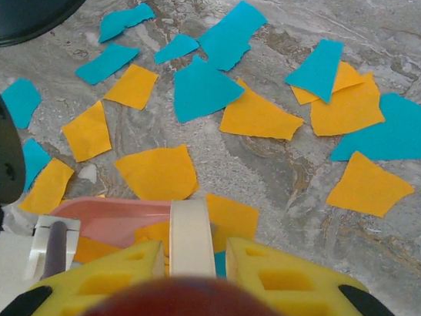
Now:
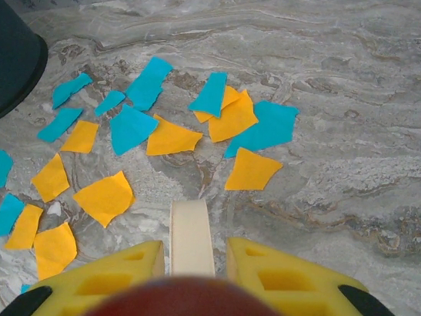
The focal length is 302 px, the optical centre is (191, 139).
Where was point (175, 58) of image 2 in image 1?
[270, 10]
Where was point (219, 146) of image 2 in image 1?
[323, 142]
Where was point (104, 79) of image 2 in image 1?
[170, 17]
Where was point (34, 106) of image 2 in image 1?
[75, 33]
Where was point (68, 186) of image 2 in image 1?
[109, 148]
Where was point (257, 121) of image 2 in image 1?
[383, 120]
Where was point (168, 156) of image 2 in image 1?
[249, 138]
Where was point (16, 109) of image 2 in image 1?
[52, 33]
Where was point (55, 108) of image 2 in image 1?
[102, 41]
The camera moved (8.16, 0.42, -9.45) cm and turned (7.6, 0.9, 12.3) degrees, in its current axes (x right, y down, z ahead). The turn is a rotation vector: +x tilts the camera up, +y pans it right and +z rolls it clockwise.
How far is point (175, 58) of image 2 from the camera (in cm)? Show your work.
Same point in image 1: (270, 10)
Lens distortion: small
Corrected for the turn = (270, 10) rotated by (-7.6, -0.9, -12.3) degrees = (238, 43)
Shift in x = 238 - 175 = 63 px
Pixels from centre = 238 - 191 = 47 px
Depth = (focal length * move right - pixels from centre * move ahead) / shift = (302 * 8.16 - 47 * (-9.45)) / 63 = (2464.32 - (-444.15)) / 63 = 2908.47 / 63 = 46.2 cm
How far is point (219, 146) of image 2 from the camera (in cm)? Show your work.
Same point in image 1: (323, 142)
Lens distortion: small
Corrected for the turn = (323, 142) rotated by (-7.6, -0.9, -12.3) degrees = (320, 154)
Shift in x = 320 - 219 = 101 px
Pixels from centre = 320 - 191 = 129 px
Depth = (focal length * move right - pixels from centre * move ahead) / shift = (302 * 8.16 - 129 * (-9.45)) / 101 = (2464.32 - (-1219.05)) / 101 = 3683.37 / 101 = 36.5 cm
